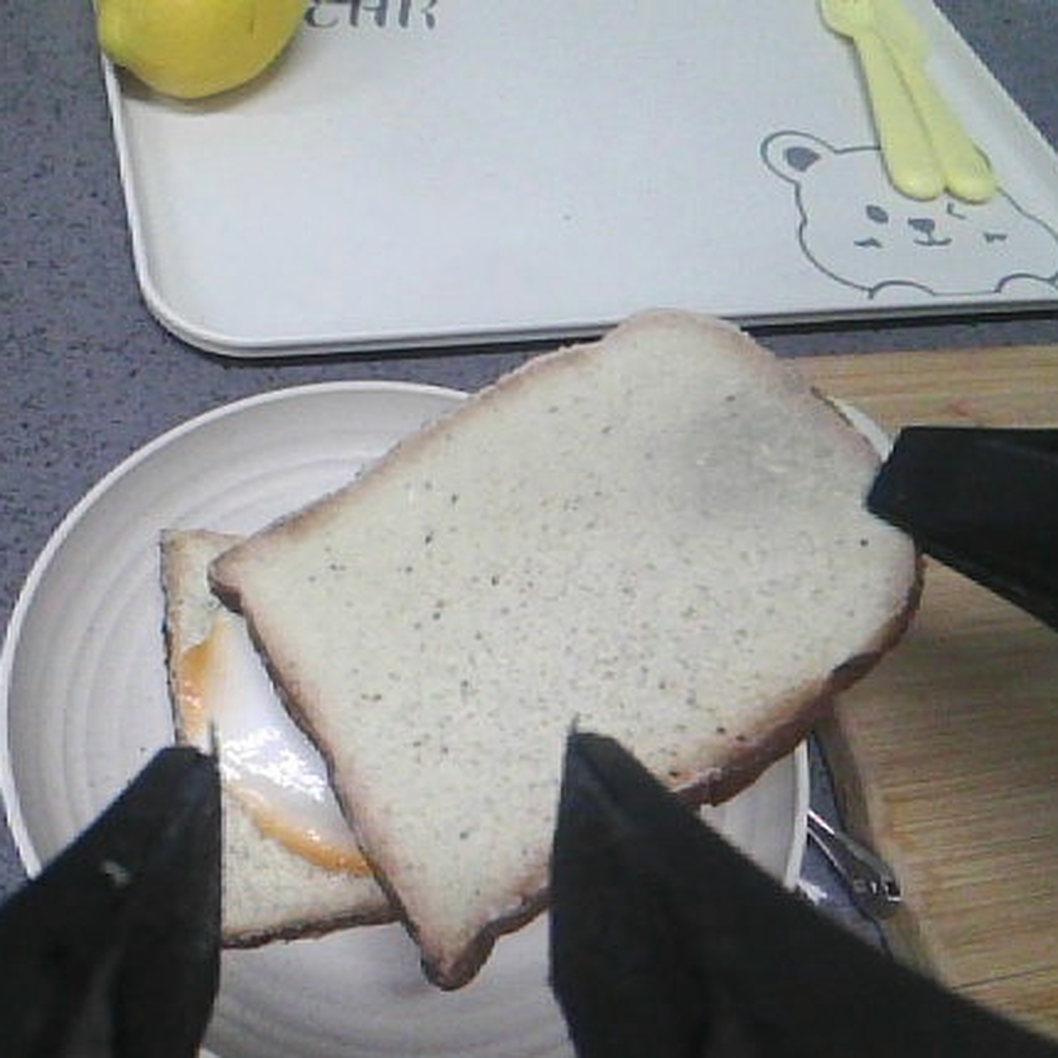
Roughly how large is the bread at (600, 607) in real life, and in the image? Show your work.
Real span ≈ 13.4 cm
Endpoints: (332, 775), (864, 443)
Apparent span = sqrt((864 - 332)^2 + (775 - 443)^2) = 627 px
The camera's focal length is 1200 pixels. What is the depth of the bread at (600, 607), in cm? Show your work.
Depth = focal length * real span / apparent span = 1200 * 13.4 / 627 = 25.6 cm
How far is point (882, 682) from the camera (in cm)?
33.0
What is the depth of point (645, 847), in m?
0.09
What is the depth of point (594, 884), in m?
0.10
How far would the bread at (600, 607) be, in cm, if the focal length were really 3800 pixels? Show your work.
Depth = focal length * real span / apparent span = 3800 * 13.4 / 627 = 81.2 cm
